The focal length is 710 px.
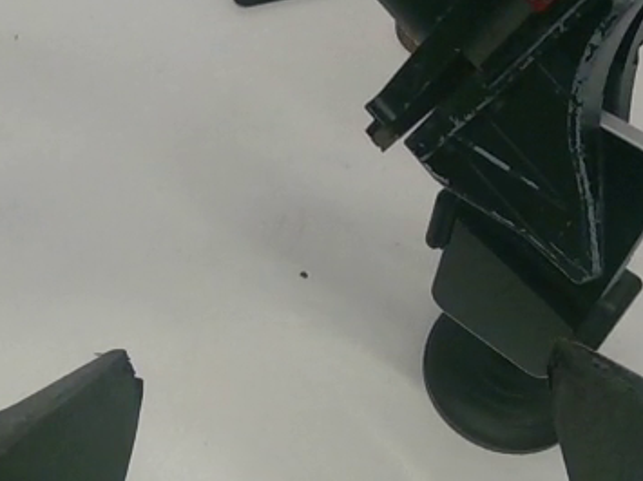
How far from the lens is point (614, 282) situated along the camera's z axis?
26.2 cm

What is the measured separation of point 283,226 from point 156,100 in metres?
0.16

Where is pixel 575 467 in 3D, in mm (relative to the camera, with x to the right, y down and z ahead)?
(47, 42, 127)

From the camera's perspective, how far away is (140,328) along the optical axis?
0.48 m

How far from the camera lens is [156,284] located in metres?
0.50

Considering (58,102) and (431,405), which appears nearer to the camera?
(431,405)

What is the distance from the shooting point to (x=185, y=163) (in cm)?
54.9

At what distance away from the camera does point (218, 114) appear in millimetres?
572

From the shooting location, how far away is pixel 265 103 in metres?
0.58

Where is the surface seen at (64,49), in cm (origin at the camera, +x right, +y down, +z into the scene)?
(-21.7, -16.1, 61.2)

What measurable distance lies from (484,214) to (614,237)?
2.04 inches

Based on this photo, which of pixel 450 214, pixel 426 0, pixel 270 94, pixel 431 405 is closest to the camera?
pixel 426 0

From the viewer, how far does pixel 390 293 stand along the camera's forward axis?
0.49m

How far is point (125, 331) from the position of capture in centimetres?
47.8

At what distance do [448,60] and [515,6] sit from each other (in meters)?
0.03

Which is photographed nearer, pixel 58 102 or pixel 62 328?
pixel 62 328

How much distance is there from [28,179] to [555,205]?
0.43 m

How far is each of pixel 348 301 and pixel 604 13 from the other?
0.32 meters

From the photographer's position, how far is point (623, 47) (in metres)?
0.22

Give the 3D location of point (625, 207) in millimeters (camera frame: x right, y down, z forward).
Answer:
(100, -11, 229)

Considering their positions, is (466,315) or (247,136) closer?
(466,315)

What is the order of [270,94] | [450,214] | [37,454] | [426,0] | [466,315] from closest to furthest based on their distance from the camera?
[37,454] < [426,0] < [450,214] < [466,315] < [270,94]

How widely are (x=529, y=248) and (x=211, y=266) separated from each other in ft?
0.93
